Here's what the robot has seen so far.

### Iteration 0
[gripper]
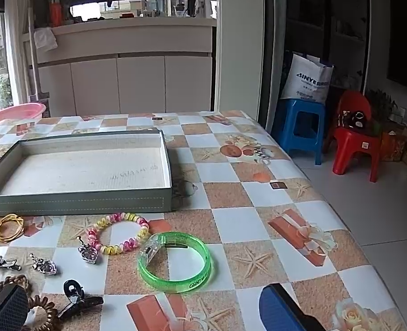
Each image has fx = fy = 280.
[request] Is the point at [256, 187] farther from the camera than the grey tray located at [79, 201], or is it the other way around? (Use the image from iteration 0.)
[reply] point at [256, 187]

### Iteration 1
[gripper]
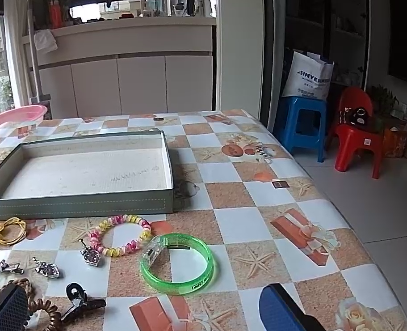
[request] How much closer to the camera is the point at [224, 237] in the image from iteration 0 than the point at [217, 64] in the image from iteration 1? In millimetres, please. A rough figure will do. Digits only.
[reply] 1266
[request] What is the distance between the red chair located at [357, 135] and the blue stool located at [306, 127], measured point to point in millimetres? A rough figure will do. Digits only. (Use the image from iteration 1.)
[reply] 383

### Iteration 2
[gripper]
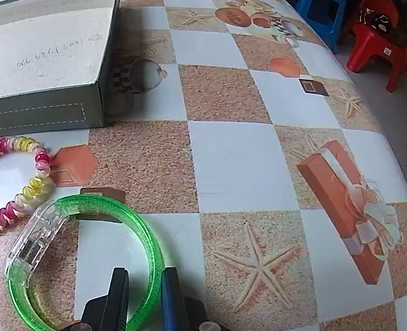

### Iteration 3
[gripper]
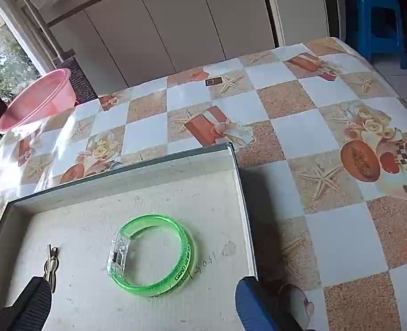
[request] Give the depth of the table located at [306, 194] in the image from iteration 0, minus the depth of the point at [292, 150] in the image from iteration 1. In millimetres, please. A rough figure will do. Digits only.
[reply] -1573
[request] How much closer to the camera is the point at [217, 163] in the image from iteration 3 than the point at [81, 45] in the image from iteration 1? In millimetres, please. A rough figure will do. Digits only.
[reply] 1151
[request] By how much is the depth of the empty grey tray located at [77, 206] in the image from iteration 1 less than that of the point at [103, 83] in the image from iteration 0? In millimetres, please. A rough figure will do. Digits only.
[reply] 1259
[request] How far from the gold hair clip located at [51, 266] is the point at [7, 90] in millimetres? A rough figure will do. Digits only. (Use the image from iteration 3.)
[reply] 1289
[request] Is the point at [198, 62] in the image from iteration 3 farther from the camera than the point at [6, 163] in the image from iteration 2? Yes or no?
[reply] Yes
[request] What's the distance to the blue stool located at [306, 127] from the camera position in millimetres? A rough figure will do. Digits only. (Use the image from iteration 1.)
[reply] 1849
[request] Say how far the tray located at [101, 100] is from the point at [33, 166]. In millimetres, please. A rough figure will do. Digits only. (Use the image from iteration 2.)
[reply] 58
